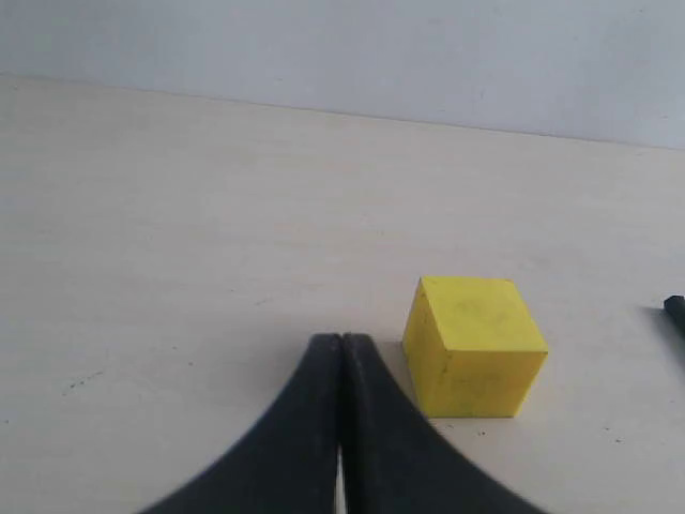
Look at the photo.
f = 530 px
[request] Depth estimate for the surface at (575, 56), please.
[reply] 60.9 cm
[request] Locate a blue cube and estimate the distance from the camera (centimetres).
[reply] not in the image
